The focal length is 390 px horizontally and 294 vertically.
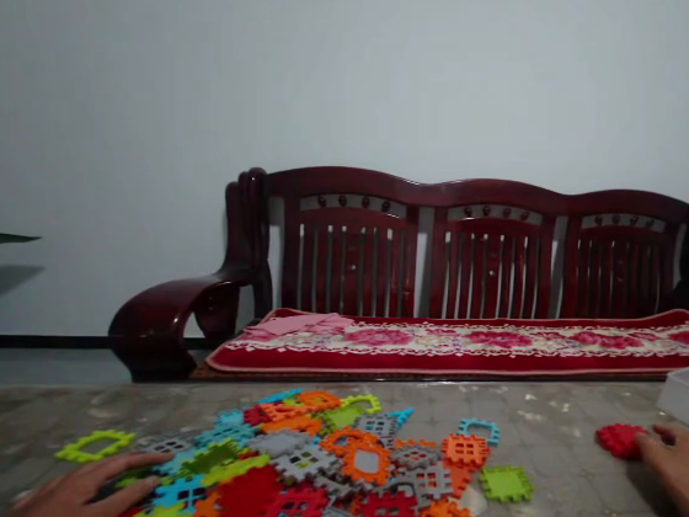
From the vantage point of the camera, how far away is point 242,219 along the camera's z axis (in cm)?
139.5

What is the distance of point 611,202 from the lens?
126.6 centimetres

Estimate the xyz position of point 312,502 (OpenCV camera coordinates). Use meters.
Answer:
(-0.032, 0.290, 0.333)

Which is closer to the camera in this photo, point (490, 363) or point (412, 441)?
point (412, 441)

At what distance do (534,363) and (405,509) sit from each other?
673 millimetres

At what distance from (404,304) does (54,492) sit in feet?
3.59

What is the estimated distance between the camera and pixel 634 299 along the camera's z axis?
4.134ft

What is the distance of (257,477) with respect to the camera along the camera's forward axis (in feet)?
1.18

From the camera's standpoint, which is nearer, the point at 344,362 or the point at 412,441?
the point at 412,441

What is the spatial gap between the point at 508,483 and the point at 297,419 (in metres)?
0.27

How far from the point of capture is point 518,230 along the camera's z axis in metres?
1.33

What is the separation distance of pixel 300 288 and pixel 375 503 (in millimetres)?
1122

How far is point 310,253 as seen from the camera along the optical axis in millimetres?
1434

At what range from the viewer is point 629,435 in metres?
0.38

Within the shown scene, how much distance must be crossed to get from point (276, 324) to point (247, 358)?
28.2 centimetres

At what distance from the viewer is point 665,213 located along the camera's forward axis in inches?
49.67

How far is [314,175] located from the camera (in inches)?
55.83

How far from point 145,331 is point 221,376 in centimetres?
19.6

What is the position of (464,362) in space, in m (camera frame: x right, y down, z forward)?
(0.284, 0.336, 0.880)

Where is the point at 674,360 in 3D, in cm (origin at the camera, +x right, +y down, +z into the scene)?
(87.6, 35.3, 81.4)
